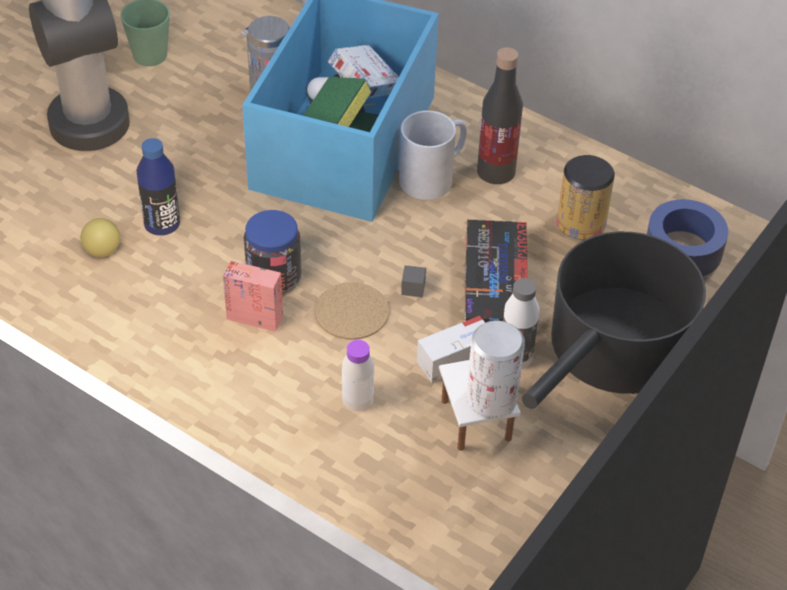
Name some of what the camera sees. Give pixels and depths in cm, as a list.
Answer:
- box (493,266): 221.5 cm
- sponge (338,100): 230.3 cm

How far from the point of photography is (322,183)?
229.6 cm

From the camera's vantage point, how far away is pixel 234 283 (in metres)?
2.12

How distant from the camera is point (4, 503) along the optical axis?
204.3 centimetres

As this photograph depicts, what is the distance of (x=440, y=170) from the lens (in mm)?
2317

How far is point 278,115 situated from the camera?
222.5cm

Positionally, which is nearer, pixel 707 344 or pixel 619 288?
pixel 707 344

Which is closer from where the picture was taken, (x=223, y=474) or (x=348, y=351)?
(x=223, y=474)

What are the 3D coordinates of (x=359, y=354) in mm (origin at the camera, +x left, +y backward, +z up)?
(44, -2013, -77)

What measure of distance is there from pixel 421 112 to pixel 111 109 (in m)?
0.49

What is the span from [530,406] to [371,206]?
496 millimetres

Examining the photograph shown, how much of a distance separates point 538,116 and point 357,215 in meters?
0.37

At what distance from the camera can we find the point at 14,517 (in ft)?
6.74

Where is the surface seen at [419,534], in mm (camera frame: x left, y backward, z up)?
(-32, -1957, -302)

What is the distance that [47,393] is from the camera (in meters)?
1.73

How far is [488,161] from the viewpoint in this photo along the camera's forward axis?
2.35 m

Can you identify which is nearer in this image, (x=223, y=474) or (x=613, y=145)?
(x=223, y=474)

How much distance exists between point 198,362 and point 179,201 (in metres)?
0.32
